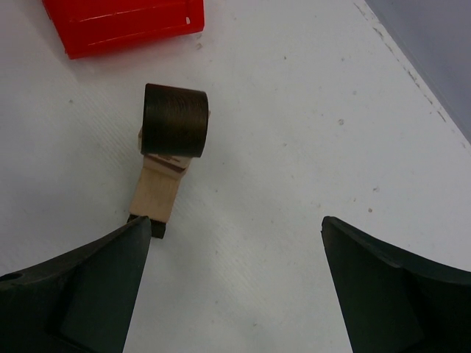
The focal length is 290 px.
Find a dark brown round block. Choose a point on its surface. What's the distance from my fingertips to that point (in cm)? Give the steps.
Where the fingertips would meet: at (238, 216), depth ≈ 14.9 cm
Dark brown round block: at (175, 119), depth ≈ 13.6 cm
Forward = object depth - fingertip depth = 13.6 - 14.9 = -1.3 cm
Right of the fingertips ≈ -3.0 cm
Down from the fingertips ≈ -4.7 cm
Straight-line distance = √(forward² + right² + down²) = √((-1.3)² + (-3.0)² + (-4.7)²) = 5.7 cm
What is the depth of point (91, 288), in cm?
8.8
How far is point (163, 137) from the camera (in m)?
0.138
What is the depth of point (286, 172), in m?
0.288
